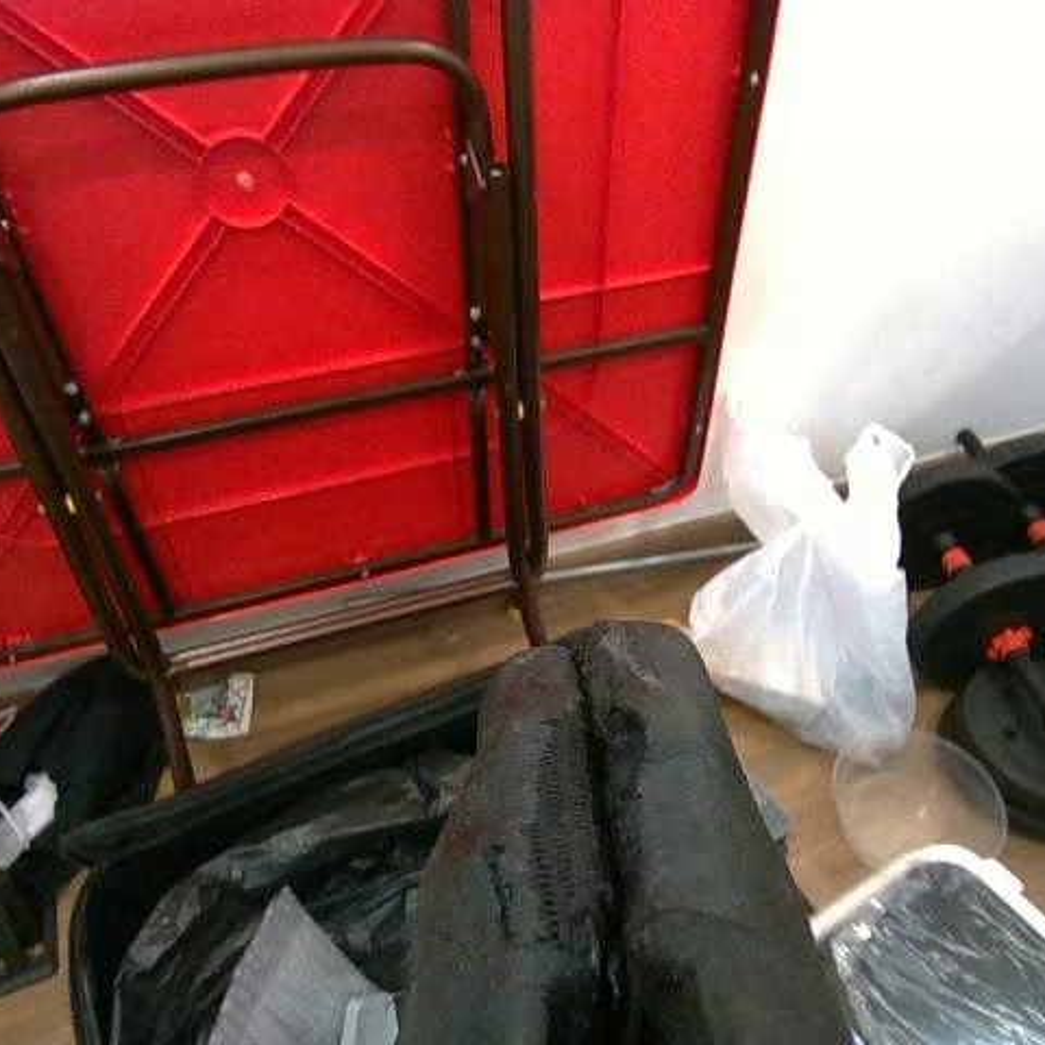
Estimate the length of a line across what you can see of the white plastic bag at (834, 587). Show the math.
Real size ≈ 20.2 cm
Edge pixels: (717, 574), (907, 596)
Size in the image = √((907 − 717)² + (596 − 574)²) = 191 px
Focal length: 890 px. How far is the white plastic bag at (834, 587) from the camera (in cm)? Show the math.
Depth = focal length × real size ÷ size in the image = 890 × 20.2 ÷ 191 = 94.1 cm
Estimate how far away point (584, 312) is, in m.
0.841
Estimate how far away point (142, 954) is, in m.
0.596
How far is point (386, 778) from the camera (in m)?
0.675
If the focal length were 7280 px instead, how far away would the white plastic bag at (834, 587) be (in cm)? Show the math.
Depth = focal length × real size ÷ size in the image = 7280 × 20.2 ÷ 191 = 769.9 cm
